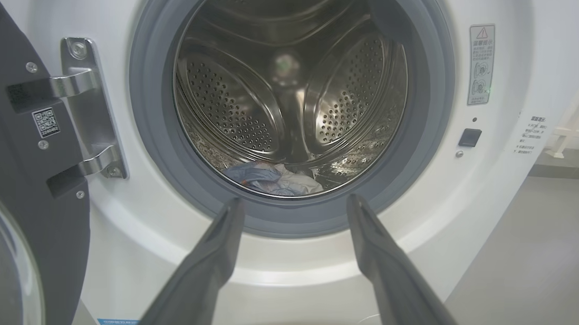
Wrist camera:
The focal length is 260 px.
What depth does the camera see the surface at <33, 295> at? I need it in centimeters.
15 cm
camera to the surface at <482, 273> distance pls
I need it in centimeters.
66 cm
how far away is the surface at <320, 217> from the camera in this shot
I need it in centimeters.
35 cm
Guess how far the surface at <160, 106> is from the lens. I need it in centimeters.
25 cm
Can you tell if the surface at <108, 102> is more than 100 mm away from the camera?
yep
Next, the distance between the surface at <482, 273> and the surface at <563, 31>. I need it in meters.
0.67 m
